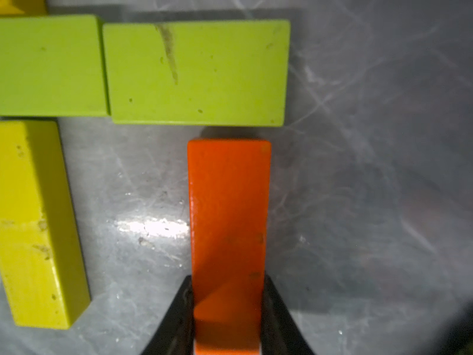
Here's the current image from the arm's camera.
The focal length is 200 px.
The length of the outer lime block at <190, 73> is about 2.3 inches.
